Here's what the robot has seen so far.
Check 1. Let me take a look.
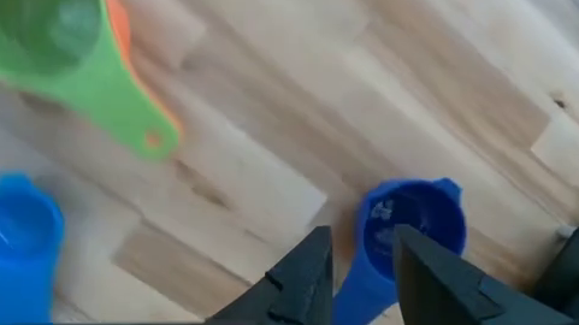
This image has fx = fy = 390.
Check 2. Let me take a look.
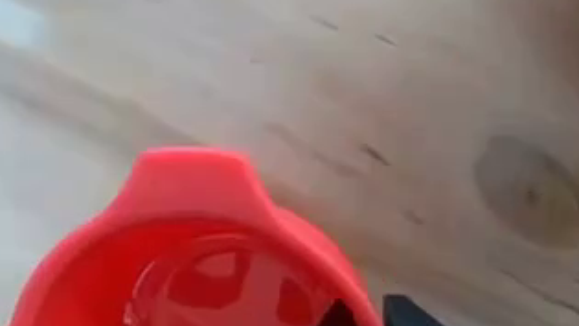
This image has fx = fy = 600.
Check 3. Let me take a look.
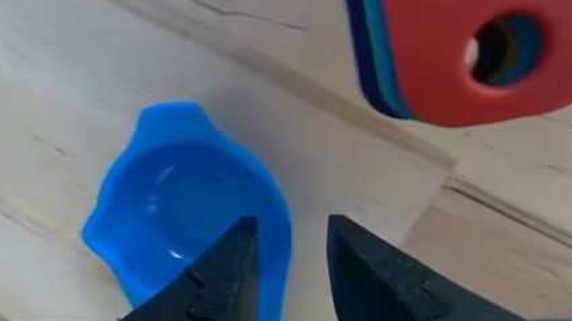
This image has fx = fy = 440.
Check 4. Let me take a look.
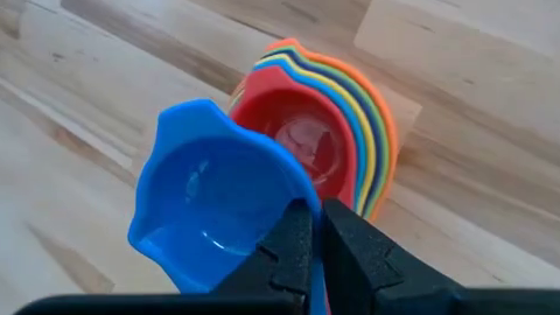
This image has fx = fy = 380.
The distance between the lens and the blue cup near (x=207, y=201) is 12.6cm.
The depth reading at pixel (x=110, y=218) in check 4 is 30.2cm.
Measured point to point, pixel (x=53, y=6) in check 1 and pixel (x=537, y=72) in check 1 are 36.0cm apart.
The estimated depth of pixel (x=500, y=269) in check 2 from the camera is 12.6cm.
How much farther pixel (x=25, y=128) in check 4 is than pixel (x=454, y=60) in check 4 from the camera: 13.9cm.
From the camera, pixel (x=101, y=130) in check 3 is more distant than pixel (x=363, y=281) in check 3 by 5.5cm.
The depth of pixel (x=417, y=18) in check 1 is 29.7cm.
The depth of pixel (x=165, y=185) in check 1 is 29.3cm.
